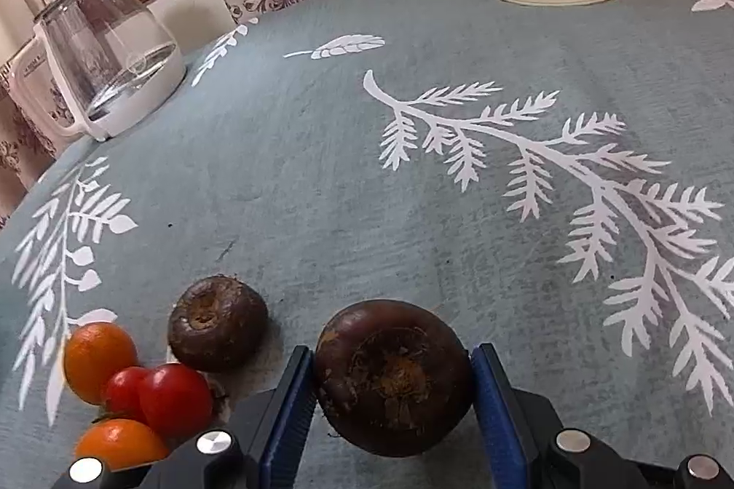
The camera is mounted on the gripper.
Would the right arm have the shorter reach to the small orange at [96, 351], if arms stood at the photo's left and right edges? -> no
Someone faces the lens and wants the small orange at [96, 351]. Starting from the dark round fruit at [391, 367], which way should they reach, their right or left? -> right
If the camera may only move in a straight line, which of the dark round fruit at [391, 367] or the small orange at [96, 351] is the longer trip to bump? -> the small orange
